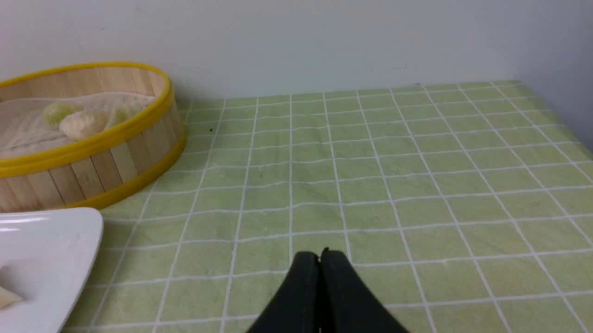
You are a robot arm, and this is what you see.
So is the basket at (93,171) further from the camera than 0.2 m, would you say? yes
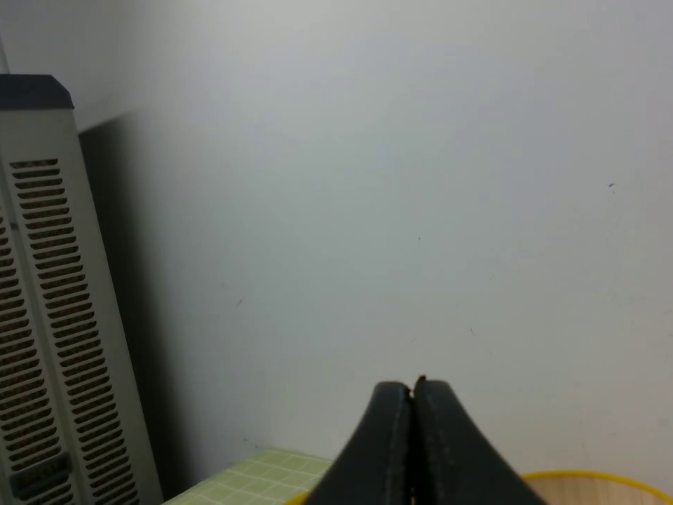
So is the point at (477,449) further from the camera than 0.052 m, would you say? yes
